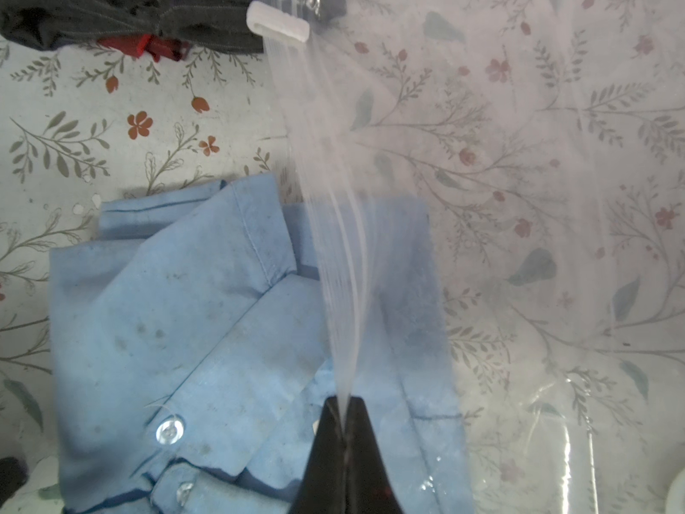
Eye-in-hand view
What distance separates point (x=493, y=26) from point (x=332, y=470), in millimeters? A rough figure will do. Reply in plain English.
My estimate is 258mm.

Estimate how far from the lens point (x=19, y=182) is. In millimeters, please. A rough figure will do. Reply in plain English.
Its depth is about 177mm.

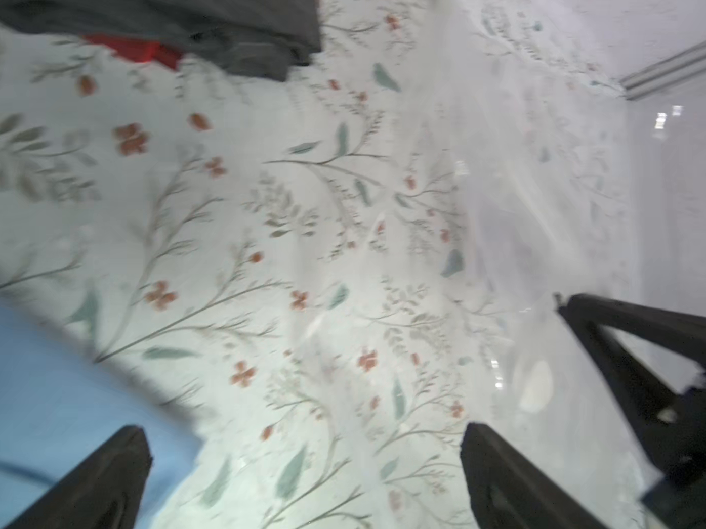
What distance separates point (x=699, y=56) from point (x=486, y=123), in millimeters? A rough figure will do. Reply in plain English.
My estimate is 509mm.

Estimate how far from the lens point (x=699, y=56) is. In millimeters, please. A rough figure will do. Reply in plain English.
Its depth is about 593mm.

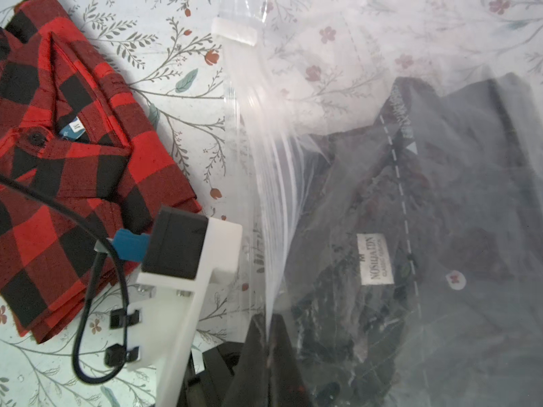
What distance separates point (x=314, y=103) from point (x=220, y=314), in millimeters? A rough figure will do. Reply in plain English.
My estimate is 196mm.

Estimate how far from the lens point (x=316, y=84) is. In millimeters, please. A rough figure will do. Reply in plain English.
Its depth is about 214mm.

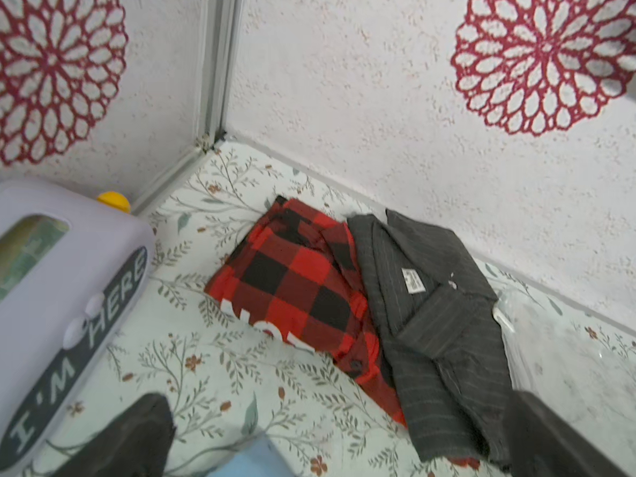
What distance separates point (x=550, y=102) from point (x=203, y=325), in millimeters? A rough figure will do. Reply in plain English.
My estimate is 456mm.

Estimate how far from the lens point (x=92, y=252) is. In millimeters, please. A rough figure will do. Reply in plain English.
Its depth is about 269mm.

